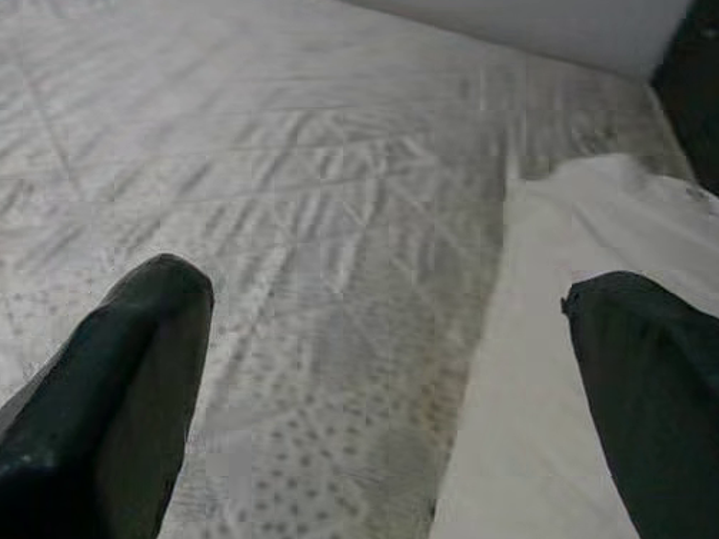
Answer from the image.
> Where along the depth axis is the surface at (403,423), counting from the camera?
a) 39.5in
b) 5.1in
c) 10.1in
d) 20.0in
d
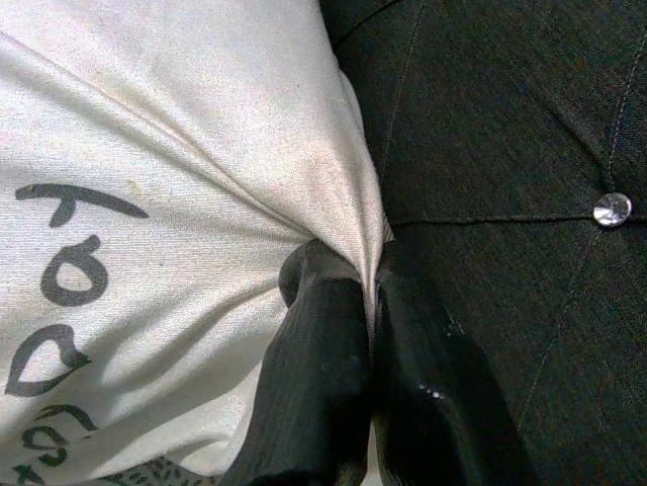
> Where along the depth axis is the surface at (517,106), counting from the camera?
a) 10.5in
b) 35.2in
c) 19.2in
a
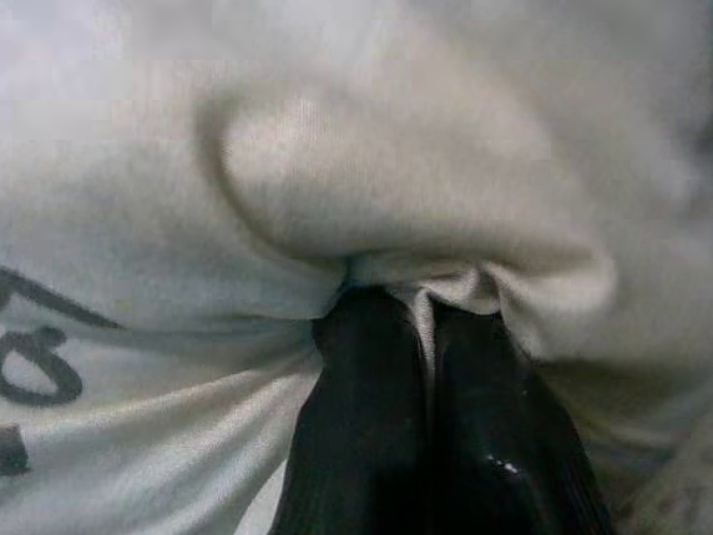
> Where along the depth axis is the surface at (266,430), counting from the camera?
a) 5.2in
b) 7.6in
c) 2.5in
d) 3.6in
d
